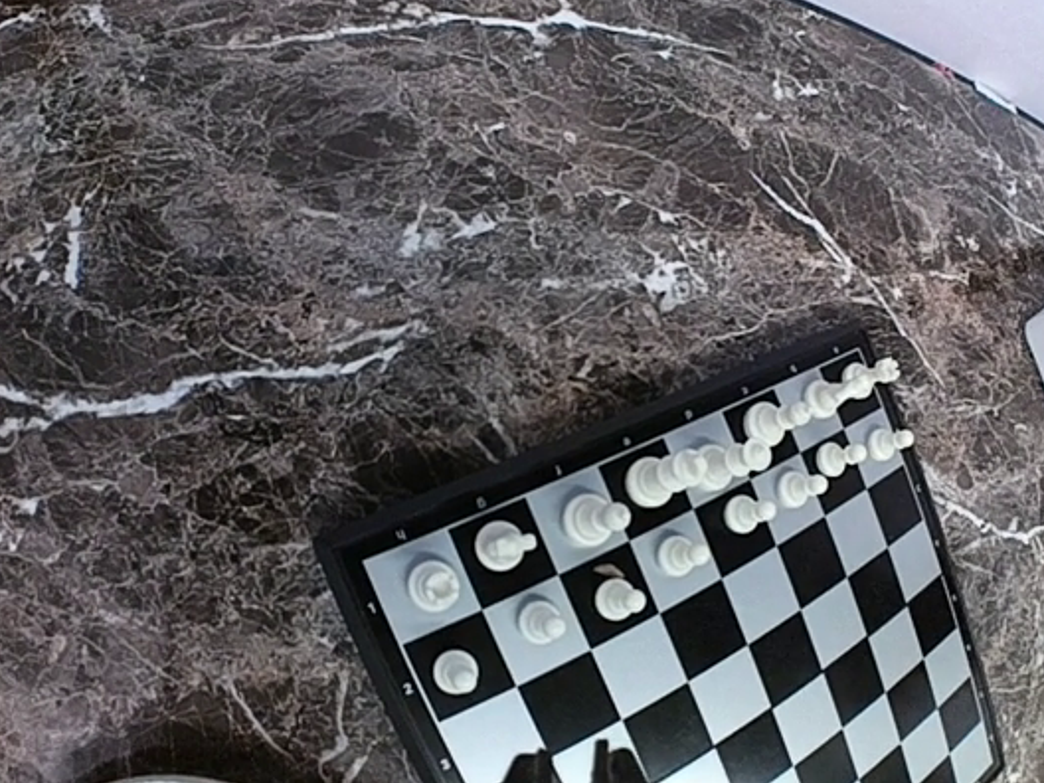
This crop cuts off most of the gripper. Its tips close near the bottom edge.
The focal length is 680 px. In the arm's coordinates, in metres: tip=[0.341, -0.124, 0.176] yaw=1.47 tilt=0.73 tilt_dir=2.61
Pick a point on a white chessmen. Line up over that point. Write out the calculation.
White chessmen: pixel (503, 544)
Spot straight below the gripper: (428, 665)
Gap right in the picture ≈ 0.025 m
Gap up in the picture ≈ 0.044 m
Picture right, in the arm's axes = (cos(yaw), sin(yaw)) = (cos(1.47), sin(1.47)) = (0.101, 0.995)
Picture up, in the arm's axes = (-sin(yaw), cos(yaw)) = (-0.995, 0.101)
Move = gap right × picture right + gap up × picture up = 0.025 × (0.101, 0.995) + 0.044 × (-0.995, 0.101) = (-0.041, 0.029) m
Target = tip + move = (0.341, -0.124) + (-0.041, 0.029) = (0.300, -0.095) m
Length of the move = √((-0.041)² + 0.029²) = 0.050 m
Already lined up (within 0.02 m)? 0.050 ≥ 0.02, so no
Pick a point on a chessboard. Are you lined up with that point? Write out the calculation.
Chessboard: pixel (780, 661)
Spot straight below the gripper: (428, 665)
Gap right in the picture ≈ 0.150 m
Gap up in the picture ≈ -0.009 m
Picture right, in the arm's axes = (cos(yaw), sin(yaw)) = (cos(1.47), sin(1.47)) = (0.101, 0.995)
Picture up, in the arm's axes = (-sin(yaw), cos(yaw)) = (-0.995, 0.101)
Move = gap right × picture right + gap up × picture up = 0.150 × (0.101, 0.995) + (-0.009) × (-0.995, 0.101) = (0.024, 0.148) m
Target = tip + move = (0.341, -0.124) + (0.024, 0.148) = (0.365, 0.024) m
Length of the move = √(0.024² + 0.148²) = 0.150 m
Lined up (within 0.02 m)? 0.150 ≥ 0.02, so no
